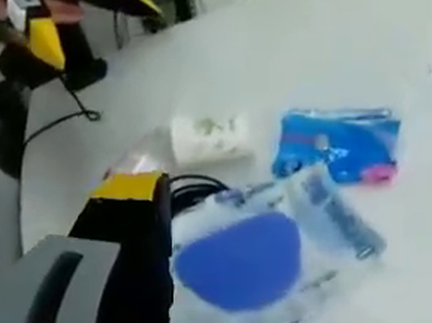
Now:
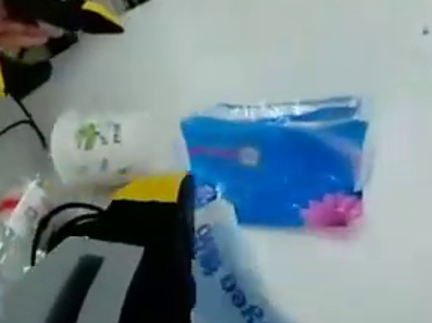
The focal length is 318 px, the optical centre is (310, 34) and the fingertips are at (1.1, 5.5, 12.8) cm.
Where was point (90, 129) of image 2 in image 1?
[207, 121]
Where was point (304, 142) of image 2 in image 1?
[360, 134]
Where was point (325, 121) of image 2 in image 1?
[373, 120]
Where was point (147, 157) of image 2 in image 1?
[251, 142]
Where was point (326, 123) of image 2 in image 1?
[375, 121]
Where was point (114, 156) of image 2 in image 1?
[227, 141]
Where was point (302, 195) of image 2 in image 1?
[358, 167]
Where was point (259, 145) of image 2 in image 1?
[329, 134]
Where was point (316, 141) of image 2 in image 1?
[368, 133]
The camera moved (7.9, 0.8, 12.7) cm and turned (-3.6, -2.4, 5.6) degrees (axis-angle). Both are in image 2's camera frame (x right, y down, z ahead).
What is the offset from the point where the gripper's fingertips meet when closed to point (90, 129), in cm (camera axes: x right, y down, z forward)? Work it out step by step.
Match in image 1: (207, 121)
Lens distortion: too large to triangulate
Depth by eye ≈ 18.8 cm
Right of the camera ≈ -16.5 cm
Down from the camera ≈ 7.1 cm
From the fingertips = (right, down, depth) - fingertips = (-16.5, 7.1, 18.8) - (1.1, 5.5, 12.8) = (-17.6, 1.6, 6.0) cm
Would the fingertips close on that exact spot? no
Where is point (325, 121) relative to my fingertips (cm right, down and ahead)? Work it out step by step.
Match in image 1: (373, 120)
Lens distortion: too large to triangulate
Depth by eye ≈ 20.2 cm
Right of the camera ≈ 1.0 cm
Down from the camera ≈ 5.7 cm
From the fingertips = (right, down, depth) - fingertips = (1.0, 5.7, 20.2) - (1.1, 5.5, 12.8) = (-0.1, 0.2, 7.4) cm
Would the fingertips close on that exact spot? no
